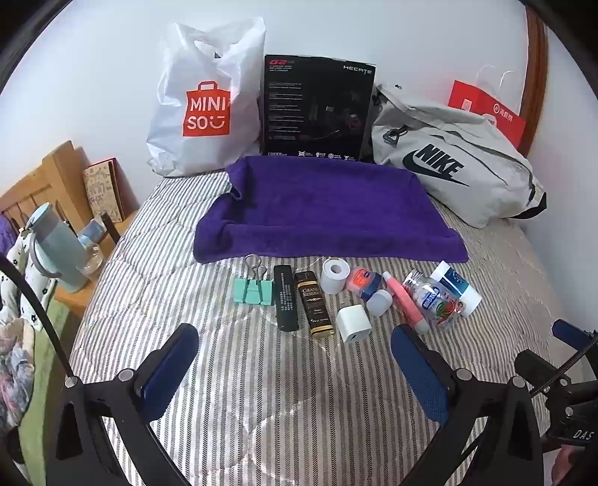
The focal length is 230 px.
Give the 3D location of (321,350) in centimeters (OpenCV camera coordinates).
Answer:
(2.5, 8.8, 20.9)

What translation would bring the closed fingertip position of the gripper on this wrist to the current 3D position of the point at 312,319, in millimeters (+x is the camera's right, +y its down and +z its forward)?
(17, 25, 92)

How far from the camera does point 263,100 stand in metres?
0.358

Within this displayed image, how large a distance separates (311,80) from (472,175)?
0.344 m

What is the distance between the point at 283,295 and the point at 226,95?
1.087 ft

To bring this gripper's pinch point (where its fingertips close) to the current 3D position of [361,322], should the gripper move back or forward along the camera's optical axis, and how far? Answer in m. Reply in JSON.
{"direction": "forward", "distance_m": 0.073}

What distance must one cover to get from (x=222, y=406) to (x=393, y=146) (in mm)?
507

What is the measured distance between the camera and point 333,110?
1.234 ft

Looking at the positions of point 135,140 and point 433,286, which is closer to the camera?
point 433,286

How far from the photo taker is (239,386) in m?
0.181

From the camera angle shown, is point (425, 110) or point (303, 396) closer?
point (303, 396)

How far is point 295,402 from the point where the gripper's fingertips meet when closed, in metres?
0.100

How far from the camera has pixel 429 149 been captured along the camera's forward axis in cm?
34.8

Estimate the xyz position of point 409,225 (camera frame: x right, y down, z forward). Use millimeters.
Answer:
(184, -55, 335)

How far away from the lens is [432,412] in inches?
2.39

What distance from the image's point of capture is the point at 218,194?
14.69 inches

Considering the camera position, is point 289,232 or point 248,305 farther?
point 289,232

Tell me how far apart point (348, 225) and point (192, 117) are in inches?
12.74

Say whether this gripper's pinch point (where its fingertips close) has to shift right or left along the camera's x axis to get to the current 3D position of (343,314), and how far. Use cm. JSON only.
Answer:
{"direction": "right", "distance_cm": 4.5}

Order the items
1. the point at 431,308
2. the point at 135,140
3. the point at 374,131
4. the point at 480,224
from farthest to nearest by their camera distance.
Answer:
the point at 135,140, the point at 374,131, the point at 480,224, the point at 431,308

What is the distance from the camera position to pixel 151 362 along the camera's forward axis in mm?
70

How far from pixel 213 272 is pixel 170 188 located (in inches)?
9.63

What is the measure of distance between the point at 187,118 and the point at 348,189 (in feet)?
1.050

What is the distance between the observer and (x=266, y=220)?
32.1 cm

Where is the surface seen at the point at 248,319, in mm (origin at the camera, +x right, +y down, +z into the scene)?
(-49, 62, 229)

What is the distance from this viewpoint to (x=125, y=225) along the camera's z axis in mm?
576

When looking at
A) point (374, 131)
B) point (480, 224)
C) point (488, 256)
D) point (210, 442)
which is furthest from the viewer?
point (374, 131)
